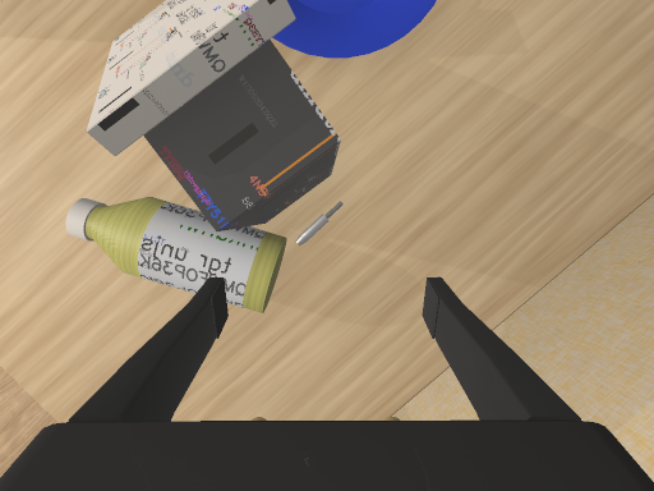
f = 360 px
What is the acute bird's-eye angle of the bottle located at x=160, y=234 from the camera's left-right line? 17 deg
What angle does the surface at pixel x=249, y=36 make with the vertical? 51 deg
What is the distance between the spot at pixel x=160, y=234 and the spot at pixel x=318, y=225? 11.9 cm
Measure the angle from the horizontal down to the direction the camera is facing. 85 deg
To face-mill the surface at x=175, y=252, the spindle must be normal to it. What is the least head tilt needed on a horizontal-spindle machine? 87 deg
